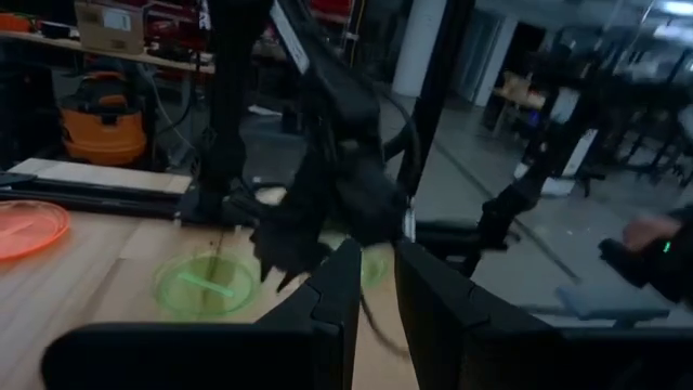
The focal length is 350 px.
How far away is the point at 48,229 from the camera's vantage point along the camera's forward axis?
543 mm

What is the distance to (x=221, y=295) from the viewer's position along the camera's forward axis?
20.05 inches

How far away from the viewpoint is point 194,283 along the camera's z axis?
1.705 feet

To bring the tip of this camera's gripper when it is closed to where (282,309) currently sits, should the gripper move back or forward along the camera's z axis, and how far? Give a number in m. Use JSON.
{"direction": "back", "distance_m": 0.046}

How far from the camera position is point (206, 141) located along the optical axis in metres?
0.581

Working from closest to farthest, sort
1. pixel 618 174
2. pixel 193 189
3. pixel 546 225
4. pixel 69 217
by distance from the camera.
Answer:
pixel 69 217 → pixel 193 189 → pixel 546 225 → pixel 618 174

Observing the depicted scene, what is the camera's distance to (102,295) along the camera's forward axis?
46.5 centimetres

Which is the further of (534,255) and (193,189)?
(534,255)

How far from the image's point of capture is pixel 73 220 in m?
0.586

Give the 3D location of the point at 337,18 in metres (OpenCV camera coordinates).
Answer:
(-0.125, -1.951, 3.797)

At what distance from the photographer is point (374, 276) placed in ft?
2.042

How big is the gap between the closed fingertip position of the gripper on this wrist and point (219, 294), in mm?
464

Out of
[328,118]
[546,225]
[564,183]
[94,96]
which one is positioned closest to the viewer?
[328,118]

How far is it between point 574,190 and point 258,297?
4.722 m

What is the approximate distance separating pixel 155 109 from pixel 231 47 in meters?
2.598

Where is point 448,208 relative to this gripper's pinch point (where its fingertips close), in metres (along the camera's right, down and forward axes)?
(0.821, 0.067, 2.805)

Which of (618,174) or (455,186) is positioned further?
(618,174)

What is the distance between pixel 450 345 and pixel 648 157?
6.386m

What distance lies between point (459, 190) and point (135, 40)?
2849mm

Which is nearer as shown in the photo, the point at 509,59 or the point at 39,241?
the point at 39,241

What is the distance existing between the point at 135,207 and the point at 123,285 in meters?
0.191

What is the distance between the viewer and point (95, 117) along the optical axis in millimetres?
2179

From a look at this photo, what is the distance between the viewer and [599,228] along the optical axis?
11.050 feet

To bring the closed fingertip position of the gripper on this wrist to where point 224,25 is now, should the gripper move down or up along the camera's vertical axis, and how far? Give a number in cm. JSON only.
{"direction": "up", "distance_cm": 25.5}

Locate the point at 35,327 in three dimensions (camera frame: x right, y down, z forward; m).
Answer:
(-0.366, 0.151, 0.405)

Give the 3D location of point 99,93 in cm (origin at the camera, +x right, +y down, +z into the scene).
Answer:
(-164.5, -68.8, 228.4)

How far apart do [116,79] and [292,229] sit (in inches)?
108.56
